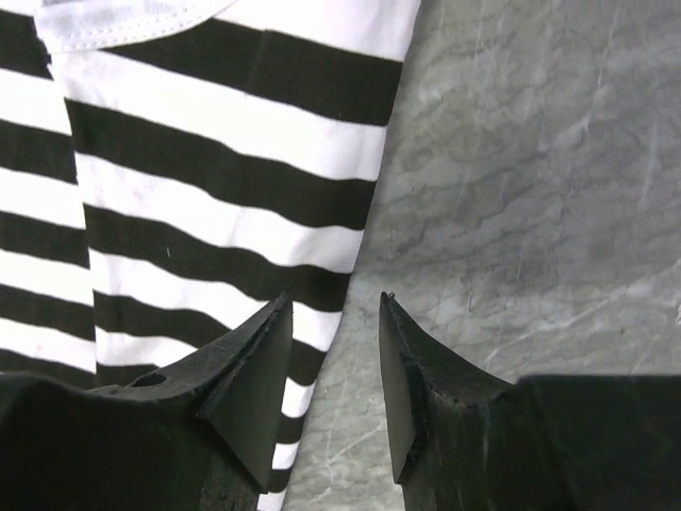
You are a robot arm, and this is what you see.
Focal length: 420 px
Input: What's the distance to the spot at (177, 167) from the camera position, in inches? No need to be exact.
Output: 6 inches
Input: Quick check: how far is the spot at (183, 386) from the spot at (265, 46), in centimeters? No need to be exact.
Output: 10 centimeters
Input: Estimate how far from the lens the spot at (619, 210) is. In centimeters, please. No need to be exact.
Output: 15 centimeters
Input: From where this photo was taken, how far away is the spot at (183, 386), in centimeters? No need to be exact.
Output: 7 centimeters
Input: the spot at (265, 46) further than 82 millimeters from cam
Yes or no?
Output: yes
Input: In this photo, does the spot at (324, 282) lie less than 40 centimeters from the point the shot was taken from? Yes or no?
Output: yes
